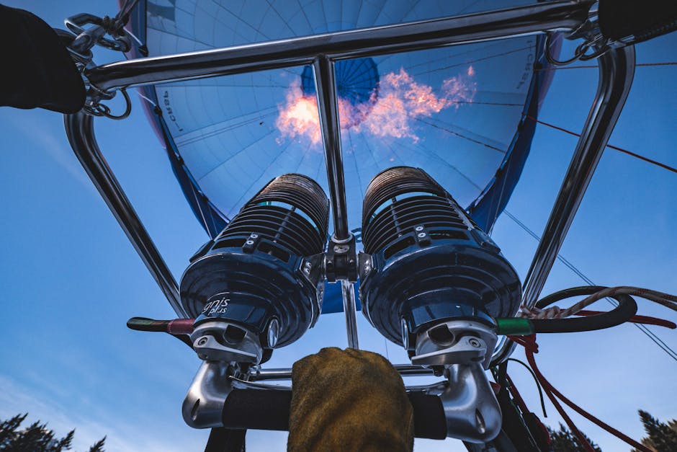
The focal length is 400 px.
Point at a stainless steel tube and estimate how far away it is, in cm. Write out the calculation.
Position in the image: (580, 169)
Edges: (502, 360), (629, 46)
Span in the image = sqrt((629 - 502)**2 + (360 - 46)**2) = 339 px
Real span ~ 62.8 cm
Depth = focal length * real span / span in the image = 400 * 62.8 / 339 = 74.1 cm
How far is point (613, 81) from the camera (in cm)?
66.0
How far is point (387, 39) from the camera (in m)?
0.639
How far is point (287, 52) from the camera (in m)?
0.669
